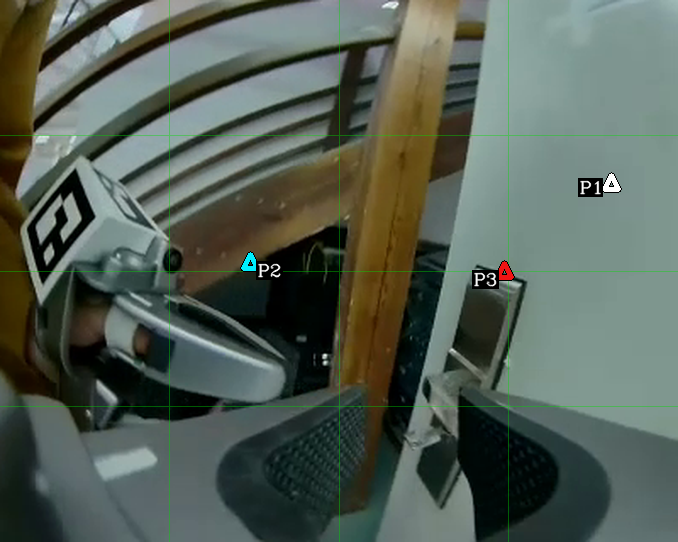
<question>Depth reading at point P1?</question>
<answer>11.2 cm.</answer>
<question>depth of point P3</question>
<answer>21.7 cm.</answer>
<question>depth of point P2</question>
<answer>72.0 cm.</answer>
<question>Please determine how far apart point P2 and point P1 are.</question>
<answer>74.9 cm.</answer>
